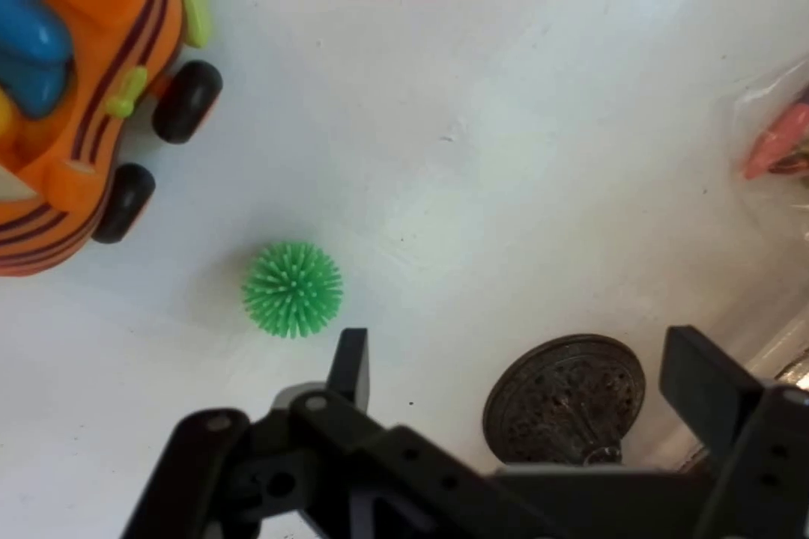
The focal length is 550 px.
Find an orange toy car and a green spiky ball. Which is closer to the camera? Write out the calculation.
Orange toy car: at (60, 217), depth ≈ 14.5 cm
Green spiky ball: at (294, 290), depth ≈ 19.8 cm
Comparison: 14.5 < 19.8
Closer: orange toy car
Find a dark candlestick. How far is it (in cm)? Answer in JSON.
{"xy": [566, 397], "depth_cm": 28.6}
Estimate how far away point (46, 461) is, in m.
0.24
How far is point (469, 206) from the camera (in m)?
0.23
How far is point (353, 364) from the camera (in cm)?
13.4
